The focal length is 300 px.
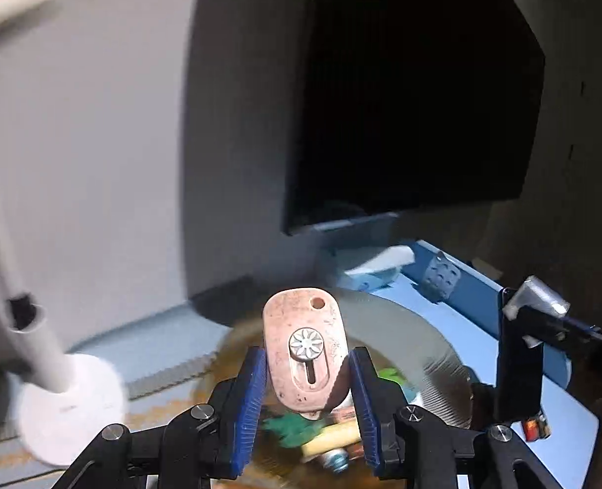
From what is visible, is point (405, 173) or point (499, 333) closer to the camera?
point (499, 333)

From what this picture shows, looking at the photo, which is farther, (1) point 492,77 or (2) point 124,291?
(1) point 492,77

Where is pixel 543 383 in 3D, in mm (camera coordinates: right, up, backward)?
(403, -216, -342)

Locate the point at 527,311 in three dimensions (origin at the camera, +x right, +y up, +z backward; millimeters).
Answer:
(137, -36, -143)

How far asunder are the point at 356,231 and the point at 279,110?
0.28 m

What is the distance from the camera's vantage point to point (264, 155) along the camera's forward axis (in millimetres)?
384

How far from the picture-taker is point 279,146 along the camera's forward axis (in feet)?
1.29

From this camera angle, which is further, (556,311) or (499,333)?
(499,333)

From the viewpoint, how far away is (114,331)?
34.4 cm

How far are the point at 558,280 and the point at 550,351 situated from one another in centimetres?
93.5

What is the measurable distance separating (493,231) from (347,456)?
1.18m

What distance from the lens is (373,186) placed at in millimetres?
372

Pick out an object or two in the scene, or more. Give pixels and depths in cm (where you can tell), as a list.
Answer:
- amber ribbed glass plate (427, 347)
- silver flower button (306, 352): 11.3 cm

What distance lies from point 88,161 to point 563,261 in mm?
1506

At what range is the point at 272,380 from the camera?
0.11 meters

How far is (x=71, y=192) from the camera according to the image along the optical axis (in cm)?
25.3

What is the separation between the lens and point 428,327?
1.120 feet

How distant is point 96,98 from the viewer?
230mm
